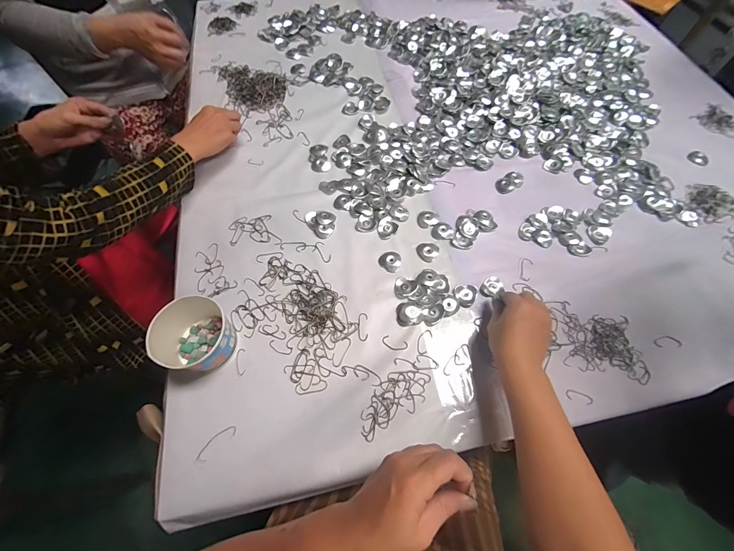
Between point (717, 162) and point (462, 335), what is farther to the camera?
point (717, 162)

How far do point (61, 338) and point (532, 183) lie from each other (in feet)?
2.814

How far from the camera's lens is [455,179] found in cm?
60.3

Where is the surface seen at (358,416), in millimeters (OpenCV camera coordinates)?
(-11, 188, 420)

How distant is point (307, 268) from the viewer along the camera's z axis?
0.517m

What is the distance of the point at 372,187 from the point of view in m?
0.584

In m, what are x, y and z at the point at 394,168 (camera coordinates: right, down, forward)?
(0.052, -0.206, 0.602)

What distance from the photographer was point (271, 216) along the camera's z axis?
22.35 inches

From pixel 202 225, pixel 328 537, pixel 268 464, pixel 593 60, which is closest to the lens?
pixel 328 537

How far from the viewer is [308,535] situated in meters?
0.272

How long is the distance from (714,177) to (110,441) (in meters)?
1.703

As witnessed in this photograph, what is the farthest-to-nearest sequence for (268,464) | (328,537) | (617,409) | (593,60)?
1. (593,60)
2. (617,409)
3. (268,464)
4. (328,537)

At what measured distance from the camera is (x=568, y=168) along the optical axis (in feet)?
2.018

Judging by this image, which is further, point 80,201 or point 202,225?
point 202,225

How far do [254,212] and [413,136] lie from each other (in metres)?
0.353

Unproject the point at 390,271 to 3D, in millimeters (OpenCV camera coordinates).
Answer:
(38, -6, 517)

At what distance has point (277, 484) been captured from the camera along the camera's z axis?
0.381 metres

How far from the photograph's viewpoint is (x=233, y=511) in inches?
14.91

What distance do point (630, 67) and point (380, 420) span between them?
3.228 ft

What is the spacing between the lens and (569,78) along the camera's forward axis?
704mm

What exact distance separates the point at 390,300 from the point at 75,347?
1.751ft

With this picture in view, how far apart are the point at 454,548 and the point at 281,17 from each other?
1.197 meters

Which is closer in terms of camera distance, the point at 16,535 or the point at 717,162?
the point at 717,162
